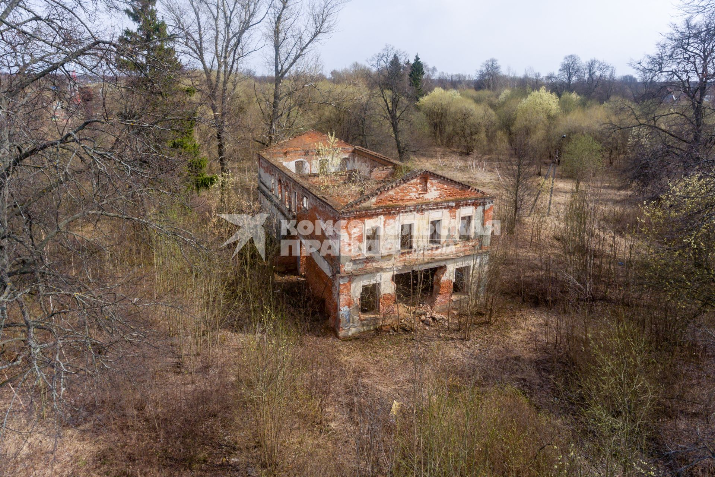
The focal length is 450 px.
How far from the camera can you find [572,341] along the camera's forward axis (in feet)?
42.6

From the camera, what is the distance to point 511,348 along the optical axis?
14.3m

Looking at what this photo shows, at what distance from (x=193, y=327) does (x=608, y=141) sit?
3904 centimetres

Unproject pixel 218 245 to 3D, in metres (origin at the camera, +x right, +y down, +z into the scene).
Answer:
(-4.78, 0.22, 15.25)

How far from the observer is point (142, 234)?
1093 cm

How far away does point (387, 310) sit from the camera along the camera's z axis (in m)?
15.1

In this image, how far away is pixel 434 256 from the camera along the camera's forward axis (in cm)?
1526

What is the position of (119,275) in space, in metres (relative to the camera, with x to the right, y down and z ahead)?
(-6.05, 0.93, 11.32)

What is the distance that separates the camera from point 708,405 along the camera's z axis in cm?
1011

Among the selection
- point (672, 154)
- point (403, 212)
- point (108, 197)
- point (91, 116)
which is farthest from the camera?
point (672, 154)

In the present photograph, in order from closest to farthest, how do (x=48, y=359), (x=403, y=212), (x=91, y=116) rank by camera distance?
(x=48, y=359) < (x=91, y=116) < (x=403, y=212)

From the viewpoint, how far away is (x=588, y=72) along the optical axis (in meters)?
68.8

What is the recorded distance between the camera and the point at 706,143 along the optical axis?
1462 cm

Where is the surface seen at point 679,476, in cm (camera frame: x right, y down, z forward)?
(628, 465, 869)

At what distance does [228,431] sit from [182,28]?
7825 millimetres

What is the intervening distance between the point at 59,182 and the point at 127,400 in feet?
18.1

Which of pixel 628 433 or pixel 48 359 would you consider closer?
pixel 48 359

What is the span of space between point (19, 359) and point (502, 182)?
2989 cm

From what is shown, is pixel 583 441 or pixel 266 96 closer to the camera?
pixel 583 441

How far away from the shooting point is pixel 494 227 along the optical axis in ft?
75.2

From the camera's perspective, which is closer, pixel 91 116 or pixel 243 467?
pixel 91 116

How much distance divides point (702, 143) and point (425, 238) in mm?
9676

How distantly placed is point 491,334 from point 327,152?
1037cm
